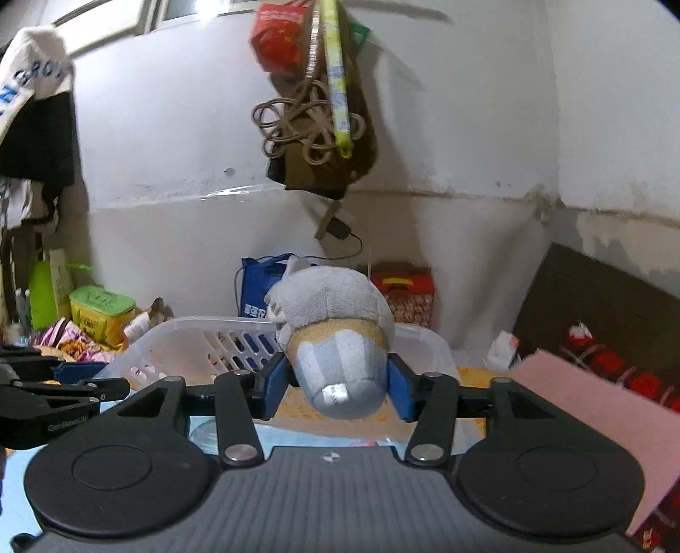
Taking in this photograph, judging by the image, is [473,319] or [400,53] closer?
[400,53]

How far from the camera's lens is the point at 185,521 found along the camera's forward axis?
0.035 meters

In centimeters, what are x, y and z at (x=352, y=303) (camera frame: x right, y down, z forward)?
(0.7, 0.8, 12.9)

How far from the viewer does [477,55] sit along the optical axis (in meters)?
0.829

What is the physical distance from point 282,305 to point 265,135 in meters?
0.742

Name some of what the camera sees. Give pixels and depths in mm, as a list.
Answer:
- basket (200, 336): 314 mm
- pink pillow (595, 409): 479 mm

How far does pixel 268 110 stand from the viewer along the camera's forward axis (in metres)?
0.773

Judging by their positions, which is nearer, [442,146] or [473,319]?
[442,146]

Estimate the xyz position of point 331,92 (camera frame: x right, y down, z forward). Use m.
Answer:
(-0.010, -0.446, 0.641)

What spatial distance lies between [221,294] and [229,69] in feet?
2.573

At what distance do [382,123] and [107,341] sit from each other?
1.215m

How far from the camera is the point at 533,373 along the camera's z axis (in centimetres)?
68.7

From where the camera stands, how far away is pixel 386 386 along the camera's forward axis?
0.118m

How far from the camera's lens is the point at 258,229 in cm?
99.9

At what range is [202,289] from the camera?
3.449ft

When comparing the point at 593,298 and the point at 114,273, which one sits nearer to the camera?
the point at 593,298

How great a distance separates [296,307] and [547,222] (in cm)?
124.2

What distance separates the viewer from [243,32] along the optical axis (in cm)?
79.2
